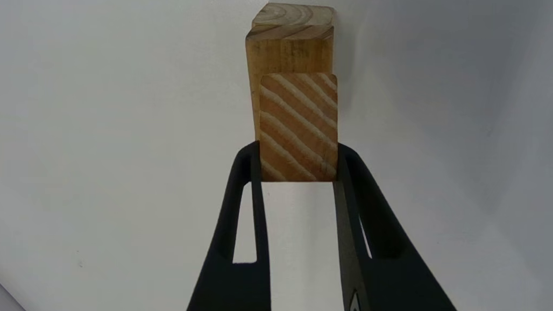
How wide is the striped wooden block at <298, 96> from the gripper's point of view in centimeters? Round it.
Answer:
roughly 2 cm
